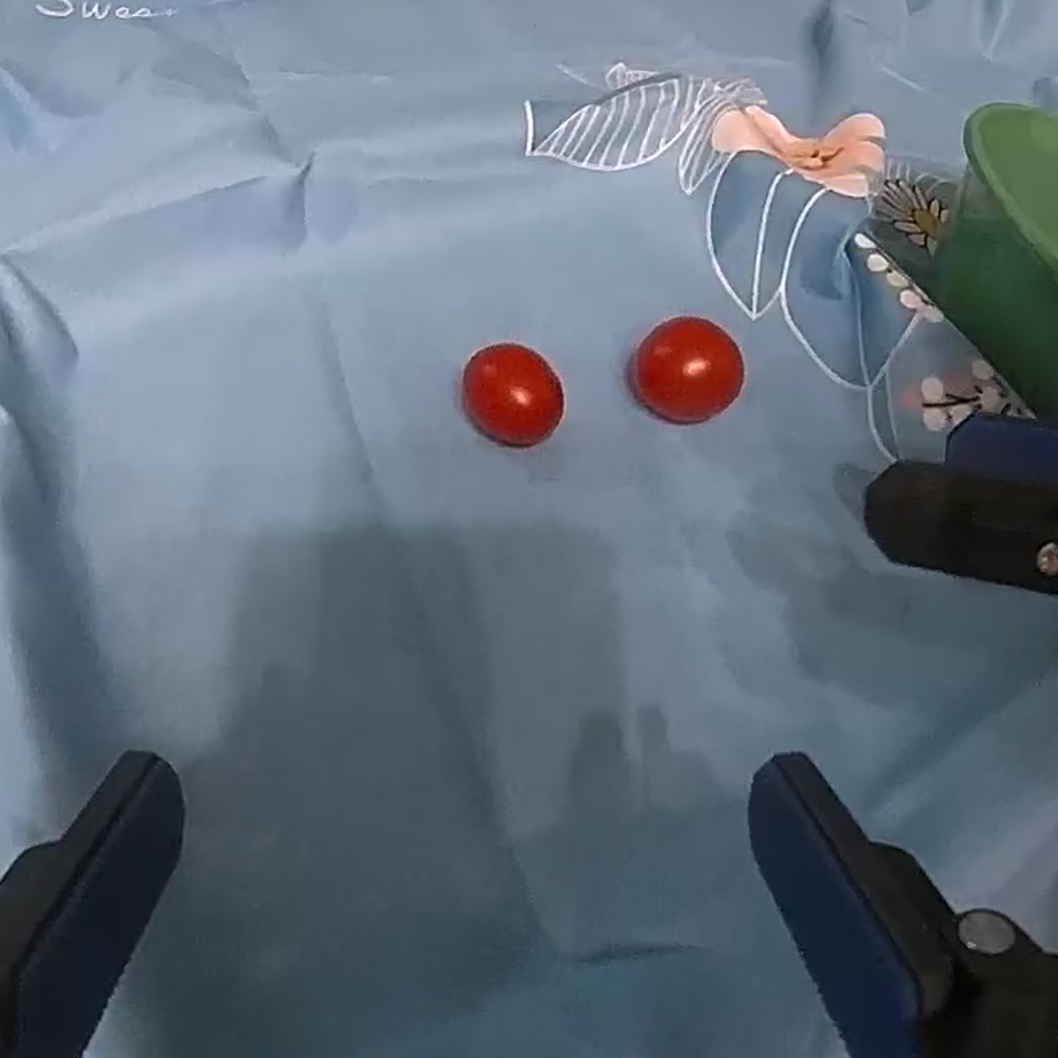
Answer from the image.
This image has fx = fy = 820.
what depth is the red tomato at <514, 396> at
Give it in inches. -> 8.5in
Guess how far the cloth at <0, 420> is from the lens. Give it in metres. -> 0.183m
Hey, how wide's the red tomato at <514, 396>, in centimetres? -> 2.8cm
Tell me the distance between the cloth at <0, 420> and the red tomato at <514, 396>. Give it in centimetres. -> 13.6cm
